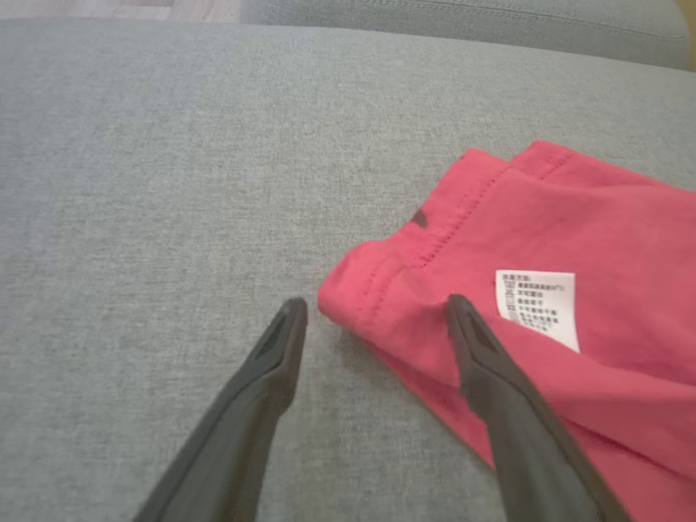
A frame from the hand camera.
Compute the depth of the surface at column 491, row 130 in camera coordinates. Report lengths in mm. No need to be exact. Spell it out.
One hundred eighty-one millimetres

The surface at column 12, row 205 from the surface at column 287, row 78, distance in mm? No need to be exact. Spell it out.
One hundred thirty-six millimetres

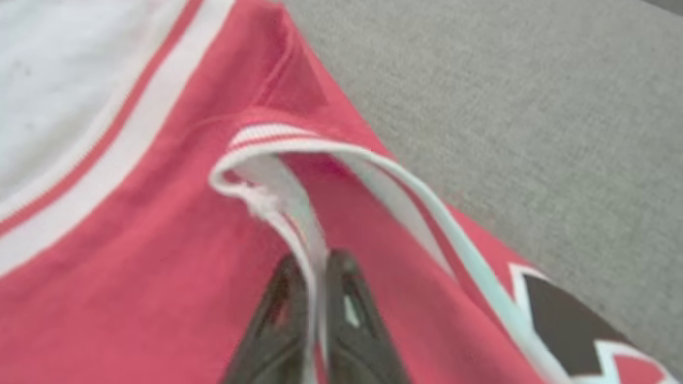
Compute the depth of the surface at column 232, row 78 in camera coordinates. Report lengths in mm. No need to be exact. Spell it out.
One hundred eighteen millimetres

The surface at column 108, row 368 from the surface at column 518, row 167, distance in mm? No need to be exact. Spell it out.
One hundred twenty-two millimetres

